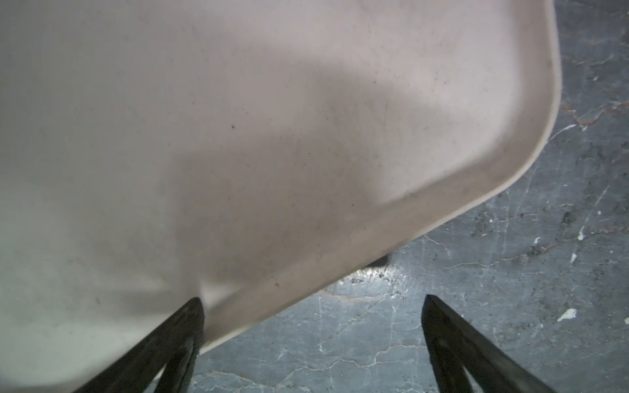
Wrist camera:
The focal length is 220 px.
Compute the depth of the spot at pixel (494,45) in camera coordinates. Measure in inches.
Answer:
3.4 inches.
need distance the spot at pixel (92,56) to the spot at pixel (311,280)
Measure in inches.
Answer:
4.6 inches.
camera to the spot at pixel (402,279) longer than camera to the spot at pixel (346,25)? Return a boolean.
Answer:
True
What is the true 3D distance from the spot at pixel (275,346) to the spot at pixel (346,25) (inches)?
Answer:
5.5 inches.
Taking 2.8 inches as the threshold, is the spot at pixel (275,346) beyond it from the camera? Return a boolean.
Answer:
True
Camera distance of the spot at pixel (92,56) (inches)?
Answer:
3.0 inches.
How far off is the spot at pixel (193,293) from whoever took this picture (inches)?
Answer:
3.9 inches.
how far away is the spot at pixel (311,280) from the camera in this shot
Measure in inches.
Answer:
4.2 inches.
